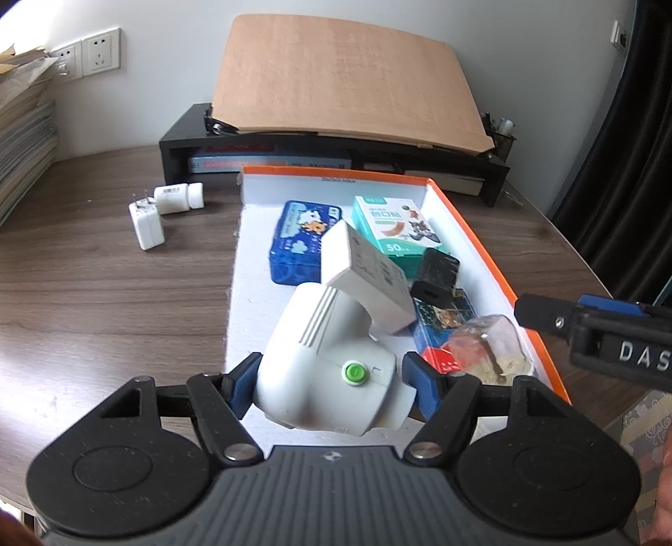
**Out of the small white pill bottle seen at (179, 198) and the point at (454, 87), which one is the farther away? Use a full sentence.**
Out of the small white pill bottle seen at (179, 198) and the point at (454, 87), the one further from the camera is the point at (454, 87).

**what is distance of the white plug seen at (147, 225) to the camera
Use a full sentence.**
Measured from the camera, the white plug seen at (147, 225) is 25.4 cm away.

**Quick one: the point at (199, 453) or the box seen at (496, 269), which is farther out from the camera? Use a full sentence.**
Of the box seen at (496, 269) and the point at (199, 453), the one farther from the camera is the box seen at (496, 269).

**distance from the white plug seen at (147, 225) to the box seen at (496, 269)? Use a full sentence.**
The estimated distance from the box seen at (496, 269) to the white plug seen at (147, 225) is 31.9 cm.

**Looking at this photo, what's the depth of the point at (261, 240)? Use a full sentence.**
Along the camera's viewing axis, the point at (261, 240) is 29.9 cm out.

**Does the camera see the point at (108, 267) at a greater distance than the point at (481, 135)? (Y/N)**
N.

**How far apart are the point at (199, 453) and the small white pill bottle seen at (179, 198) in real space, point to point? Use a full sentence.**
As the crow flies, the point at (199, 453) to the small white pill bottle seen at (179, 198) is 31.1 cm.

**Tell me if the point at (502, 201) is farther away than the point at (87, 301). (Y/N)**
Y.

